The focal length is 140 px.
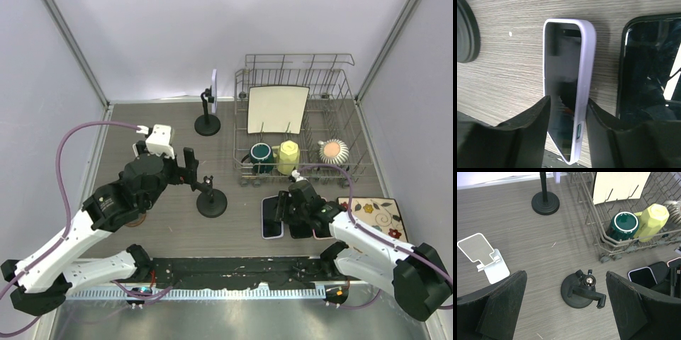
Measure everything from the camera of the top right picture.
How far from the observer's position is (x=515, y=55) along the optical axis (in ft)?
0.630

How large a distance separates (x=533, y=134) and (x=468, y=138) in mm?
52

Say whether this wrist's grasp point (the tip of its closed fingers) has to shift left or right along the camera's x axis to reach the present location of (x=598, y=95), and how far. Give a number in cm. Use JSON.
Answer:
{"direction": "right", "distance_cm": 3.6}

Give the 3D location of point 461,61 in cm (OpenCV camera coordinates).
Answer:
(-18.7, -3.9, 23.4)

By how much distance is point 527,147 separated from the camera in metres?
0.074

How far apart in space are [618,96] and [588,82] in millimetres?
43

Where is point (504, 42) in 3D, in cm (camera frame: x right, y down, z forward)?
(-9.1, -5.8, 19.2)

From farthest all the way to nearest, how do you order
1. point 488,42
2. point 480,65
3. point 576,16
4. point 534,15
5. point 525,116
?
point 480,65 > point 488,42 > point 534,15 > point 576,16 > point 525,116

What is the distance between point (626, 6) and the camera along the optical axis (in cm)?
11.6

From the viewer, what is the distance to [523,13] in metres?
0.163

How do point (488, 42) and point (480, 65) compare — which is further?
point (480, 65)

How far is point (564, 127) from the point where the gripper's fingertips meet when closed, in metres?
0.028

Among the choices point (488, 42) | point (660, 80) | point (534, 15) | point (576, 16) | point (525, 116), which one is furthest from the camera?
point (488, 42)

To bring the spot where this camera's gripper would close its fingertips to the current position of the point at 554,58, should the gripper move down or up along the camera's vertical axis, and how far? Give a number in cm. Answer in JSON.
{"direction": "up", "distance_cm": 4.2}

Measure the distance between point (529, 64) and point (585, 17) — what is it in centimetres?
9.5

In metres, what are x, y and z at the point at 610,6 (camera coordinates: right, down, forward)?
(0.037, -0.069, 0.121)

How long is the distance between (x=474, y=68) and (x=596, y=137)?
257 millimetres

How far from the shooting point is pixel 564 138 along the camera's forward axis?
0.472ft

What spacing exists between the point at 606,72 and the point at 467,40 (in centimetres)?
20.6

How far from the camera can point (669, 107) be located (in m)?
0.120

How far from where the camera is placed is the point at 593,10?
128mm

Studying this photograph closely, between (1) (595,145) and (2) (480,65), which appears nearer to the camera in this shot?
(1) (595,145)

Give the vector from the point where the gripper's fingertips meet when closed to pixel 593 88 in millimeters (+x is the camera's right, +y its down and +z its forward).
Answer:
(30, -13, 7)

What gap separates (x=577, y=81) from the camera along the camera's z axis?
0.114m

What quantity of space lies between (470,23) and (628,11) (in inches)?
8.31

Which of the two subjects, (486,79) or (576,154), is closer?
(576,154)

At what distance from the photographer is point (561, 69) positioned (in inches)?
5.00
